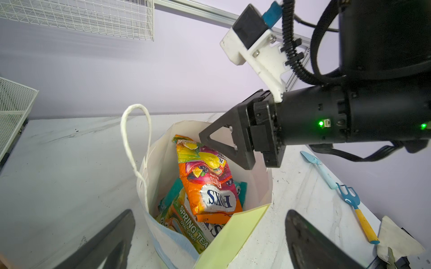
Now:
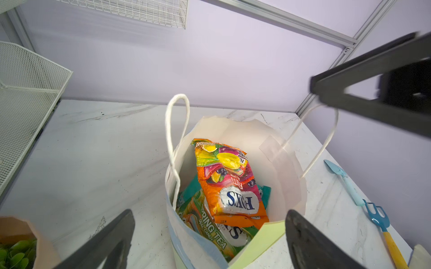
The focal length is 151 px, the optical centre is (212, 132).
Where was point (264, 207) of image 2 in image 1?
[241, 203]
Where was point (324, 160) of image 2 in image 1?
[301, 151]
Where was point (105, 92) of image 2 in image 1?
[78, 108]
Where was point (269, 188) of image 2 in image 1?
[246, 183]
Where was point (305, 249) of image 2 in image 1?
on the gripper
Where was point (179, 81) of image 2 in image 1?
[156, 90]
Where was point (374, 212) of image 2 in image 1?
[346, 193]
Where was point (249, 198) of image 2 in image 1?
[227, 196]
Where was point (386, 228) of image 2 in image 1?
[357, 206]
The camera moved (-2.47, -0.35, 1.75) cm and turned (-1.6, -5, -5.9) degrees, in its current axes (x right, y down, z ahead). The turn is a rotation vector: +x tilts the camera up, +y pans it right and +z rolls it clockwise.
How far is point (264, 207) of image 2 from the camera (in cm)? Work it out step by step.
Match in image 1: (241, 203)
Lens distortion: small, but non-square pixels can throw off triangulation
Depth by eye ≈ 27.9 cm
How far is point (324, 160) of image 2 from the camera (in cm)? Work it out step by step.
Match in image 1: (301, 151)
Lens distortion: small
Without the rotation = (301, 151) rotated by (1.6, 5, 5.9) degrees = (317, 158)
Parallax in x = 317 - 324 = -7 px, too small to triangulate
Depth by eye ≈ 69.5 cm
